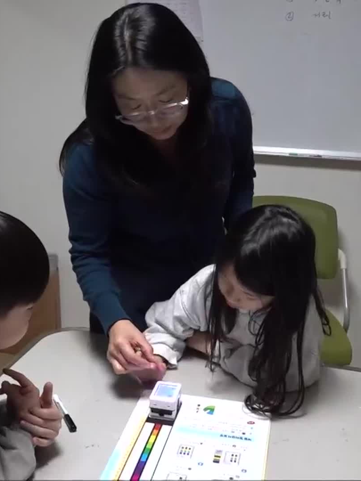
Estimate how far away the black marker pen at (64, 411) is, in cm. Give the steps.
Edges: (54, 394), (74, 432)
Physical size across the view ~ 7.2 cm
Size in pixels = sqrt((74 - 54)**2 + (432 - 394)**2) = 43 px
Focal length ~ 640 px
Distance from the camera = focal length * physical size / size in pixels = 640 * 7.2 / 43 = 107.2 cm
